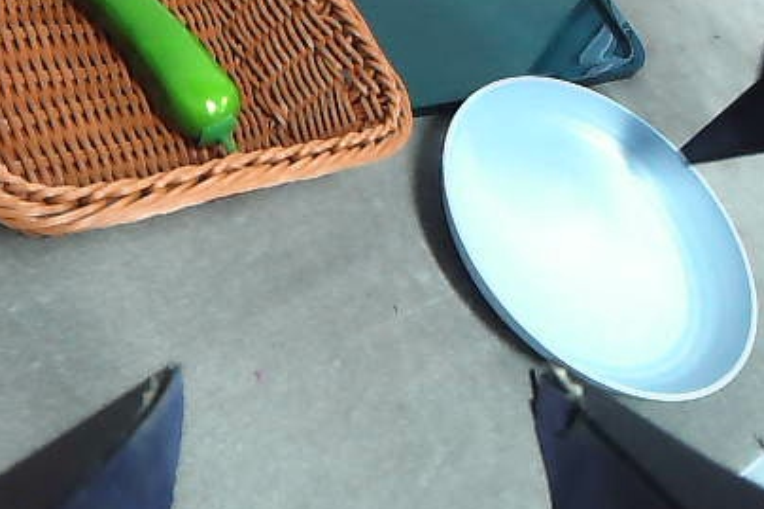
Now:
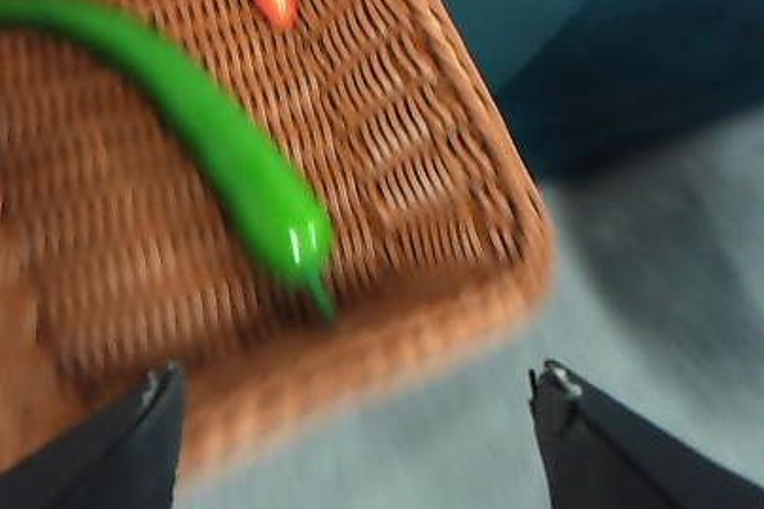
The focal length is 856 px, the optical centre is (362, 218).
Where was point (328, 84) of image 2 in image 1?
[229, 22]
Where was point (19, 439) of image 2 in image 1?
[6, 169]
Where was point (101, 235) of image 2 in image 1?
[47, 101]
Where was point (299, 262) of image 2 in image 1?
[214, 123]
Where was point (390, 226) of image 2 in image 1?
[283, 119]
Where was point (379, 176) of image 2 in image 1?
[271, 83]
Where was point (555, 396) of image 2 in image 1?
on the gripper
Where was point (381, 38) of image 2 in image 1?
out of view
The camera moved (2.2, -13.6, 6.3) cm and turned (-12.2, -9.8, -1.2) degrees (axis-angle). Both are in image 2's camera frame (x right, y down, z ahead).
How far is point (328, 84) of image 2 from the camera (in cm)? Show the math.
Match in image 1: (229, 22)
Lens distortion: small
Without the rotation = (229, 22) rotated by (12.2, 9.8, 1.2) degrees = (379, -181)
Disparity in y = -181 - 84 = -265 px
Pixels from centre = -181 - 218 = -399 px
Depth = (focal length · move down - pixels from centre · move ahead) / disparity = (856 · (-13.6) - (-399) · 6.3) / (-265) = (-11641.6 - (-2513.7)) / (-265) = -9127.9 / (-265) = 34.4 cm
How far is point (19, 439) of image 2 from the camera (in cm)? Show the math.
Match in image 1: (6, 169)
Lens distortion: small
Without the rotation = (6, 169) rotated by (12.2, 9.8, 1.2) degrees = (162, -17)
Disparity in y = -17 - 439 = -456 px
Pixels from centre = -17 - 218 = -235 px
Depth = (focal length · move down - pixels from centre · move ahead) / disparity = (856 · (-13.6) - (-235) · 6.3) / (-456) = (-11641.6 - (-1480.5)) / (-456) = -10161.1 / (-456) = 22.3 cm
